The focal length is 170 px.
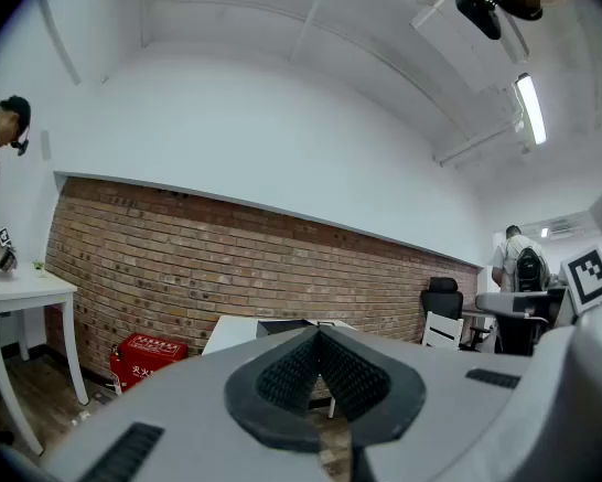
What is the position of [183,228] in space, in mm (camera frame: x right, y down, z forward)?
(-715, -73, 907)

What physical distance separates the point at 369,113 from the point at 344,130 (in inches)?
21.88

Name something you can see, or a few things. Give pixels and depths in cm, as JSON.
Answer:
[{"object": "table", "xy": [236, 334], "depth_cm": 67.0}]

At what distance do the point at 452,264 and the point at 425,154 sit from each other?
1519 millimetres

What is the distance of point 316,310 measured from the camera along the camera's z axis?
1086mm

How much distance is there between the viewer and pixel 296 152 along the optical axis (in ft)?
3.458

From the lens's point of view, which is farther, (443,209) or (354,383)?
(443,209)

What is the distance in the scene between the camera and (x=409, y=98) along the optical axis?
1311mm

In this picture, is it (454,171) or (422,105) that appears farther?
(454,171)

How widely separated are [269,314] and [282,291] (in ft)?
0.552

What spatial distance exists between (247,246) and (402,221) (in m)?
1.279

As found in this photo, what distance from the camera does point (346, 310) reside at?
3.788 feet

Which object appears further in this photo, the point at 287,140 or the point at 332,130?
the point at 332,130

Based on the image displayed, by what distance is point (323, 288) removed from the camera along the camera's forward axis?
112.7 centimetres

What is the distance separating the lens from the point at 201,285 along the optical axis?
89.4 cm

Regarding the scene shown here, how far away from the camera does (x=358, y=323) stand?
116.9 cm

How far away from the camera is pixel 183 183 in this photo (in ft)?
2.661

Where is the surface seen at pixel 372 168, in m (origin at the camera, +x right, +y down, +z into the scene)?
(0.597, -0.623, 1.267)
